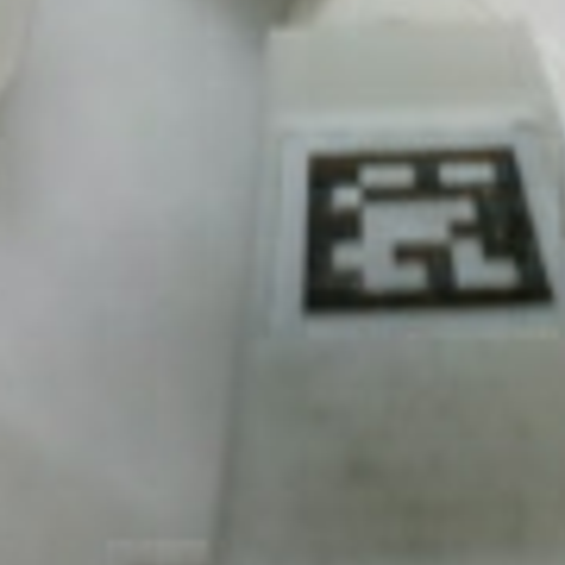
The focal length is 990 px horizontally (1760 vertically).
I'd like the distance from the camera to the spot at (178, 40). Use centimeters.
15.0 cm

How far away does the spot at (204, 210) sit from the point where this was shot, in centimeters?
15.5 cm

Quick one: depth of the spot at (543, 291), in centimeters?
7.6 cm

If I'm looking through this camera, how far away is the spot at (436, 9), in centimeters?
12.0 cm

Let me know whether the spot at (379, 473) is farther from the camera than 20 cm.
no

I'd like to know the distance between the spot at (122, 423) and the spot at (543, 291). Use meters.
0.098 m

